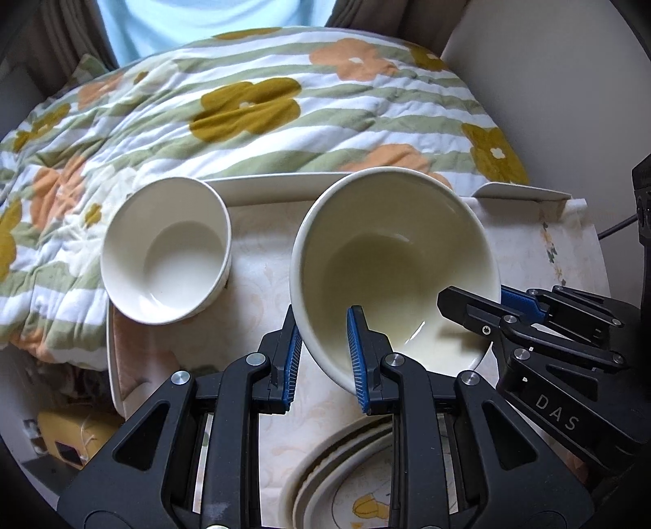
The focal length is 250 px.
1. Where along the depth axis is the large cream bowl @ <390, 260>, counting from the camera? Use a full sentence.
The distance between the lens and the large cream bowl @ <390, 260> is 15.0 cm.
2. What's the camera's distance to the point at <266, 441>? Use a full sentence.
The distance from the camera to the point at <266, 441> is 15.0 cm.
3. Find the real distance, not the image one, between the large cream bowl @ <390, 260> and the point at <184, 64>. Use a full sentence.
The Euclidean distance from the large cream bowl @ <390, 260> to the point at <184, 64> measures 84.5 cm.
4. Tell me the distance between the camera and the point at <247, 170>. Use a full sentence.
Relative to the camera, the point at <247, 170> sits at a depth of 41.3 cm.
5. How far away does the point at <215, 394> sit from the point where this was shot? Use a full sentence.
Along the camera's viewing axis, the point at <215, 394> is 6.1 cm out.
